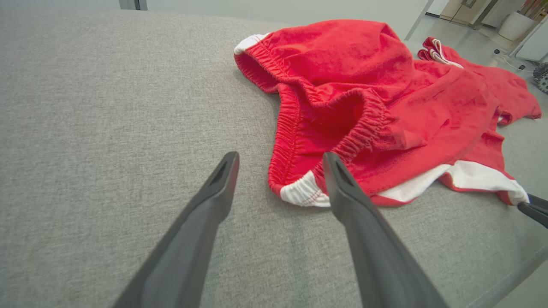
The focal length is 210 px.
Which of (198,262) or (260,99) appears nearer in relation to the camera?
(198,262)

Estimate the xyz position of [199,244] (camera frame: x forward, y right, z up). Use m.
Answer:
(0.064, -0.023, -0.031)

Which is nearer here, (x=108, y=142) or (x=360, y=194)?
(x=360, y=194)

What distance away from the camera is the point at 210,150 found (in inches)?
5.92

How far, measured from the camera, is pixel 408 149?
0.172 meters

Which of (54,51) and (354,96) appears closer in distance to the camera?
(354,96)

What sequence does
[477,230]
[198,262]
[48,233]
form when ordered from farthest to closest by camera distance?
[477,230] > [48,233] > [198,262]

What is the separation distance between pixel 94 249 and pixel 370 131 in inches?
6.37

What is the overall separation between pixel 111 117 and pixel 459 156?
0.287 m

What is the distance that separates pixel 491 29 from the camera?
2.645m

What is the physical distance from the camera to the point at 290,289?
12.0 cm

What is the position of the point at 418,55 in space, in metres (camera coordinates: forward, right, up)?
(0.381, 0.271, 0.170)

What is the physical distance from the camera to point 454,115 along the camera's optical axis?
0.202 metres

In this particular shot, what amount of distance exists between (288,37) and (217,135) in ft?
0.357

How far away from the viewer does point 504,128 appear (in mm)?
284

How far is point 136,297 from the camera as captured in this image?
0.049 metres

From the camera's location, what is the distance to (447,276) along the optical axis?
15.6 centimetres

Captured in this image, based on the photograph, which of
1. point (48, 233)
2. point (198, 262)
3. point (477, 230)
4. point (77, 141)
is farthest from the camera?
point (477, 230)

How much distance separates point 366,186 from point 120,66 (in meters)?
0.229

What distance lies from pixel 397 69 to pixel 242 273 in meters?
0.210

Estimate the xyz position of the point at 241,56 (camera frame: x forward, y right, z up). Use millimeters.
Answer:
(196, -30, 85)

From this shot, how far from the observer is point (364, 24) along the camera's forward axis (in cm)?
18.4

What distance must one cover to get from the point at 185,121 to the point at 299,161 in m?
0.092
